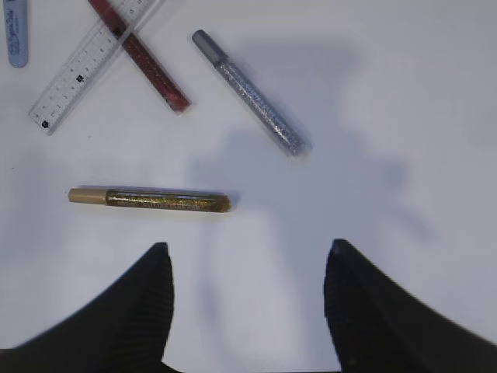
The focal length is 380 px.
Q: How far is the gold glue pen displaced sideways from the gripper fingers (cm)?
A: Left by 7.4 cm.
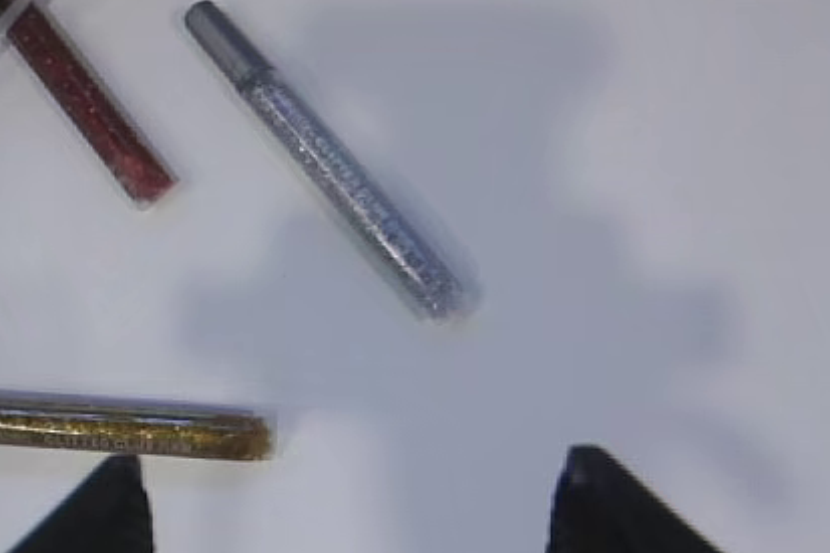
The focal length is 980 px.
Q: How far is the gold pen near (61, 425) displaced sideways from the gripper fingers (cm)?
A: Left by 8.3 cm.
